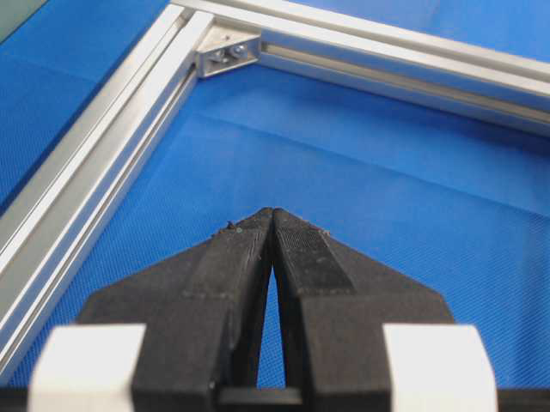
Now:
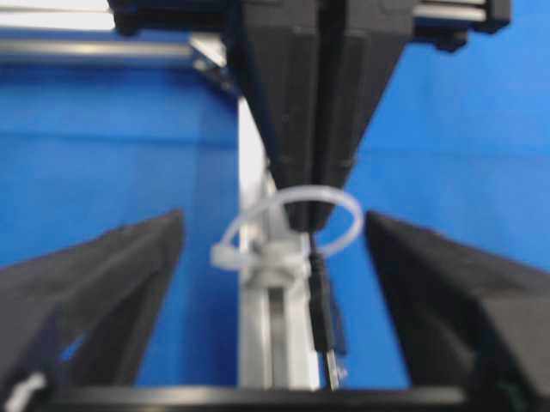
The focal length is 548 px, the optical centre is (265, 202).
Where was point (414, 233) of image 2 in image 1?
on the gripper
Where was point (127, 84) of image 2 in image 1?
[479, 139]
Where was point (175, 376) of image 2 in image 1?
out of view
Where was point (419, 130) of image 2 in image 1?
out of view
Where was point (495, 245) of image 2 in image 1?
out of view
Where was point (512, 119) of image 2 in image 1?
out of view
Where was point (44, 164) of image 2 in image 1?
[398, 206]
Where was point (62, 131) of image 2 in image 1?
[415, 175]
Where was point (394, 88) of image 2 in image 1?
out of view
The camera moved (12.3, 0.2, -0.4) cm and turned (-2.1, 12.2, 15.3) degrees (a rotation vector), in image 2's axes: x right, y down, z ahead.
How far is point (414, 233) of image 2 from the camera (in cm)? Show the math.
Match in image 1: it moves with the camera, so can't triangulate
Estimated depth ≈ 12.9 cm
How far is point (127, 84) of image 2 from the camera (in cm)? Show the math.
Match in image 1: (479, 139)
Lens distortion: small
With the camera's turn undone = (479, 139) rotated by (2.1, -12.2, -15.3) degrees = (330, 86)
Shift in x = 330 − 127 = 203 px
Pixels from centre = 330 − 265 = 65 px
Depth = (focal length × move right − pixels from centre × move ahead) / shift = (548 × 12.3 − 65 × (-0.4)) / 203 = (6740.4 − (-26)) / 203 = 6766.4 / 203 = 33.3 cm
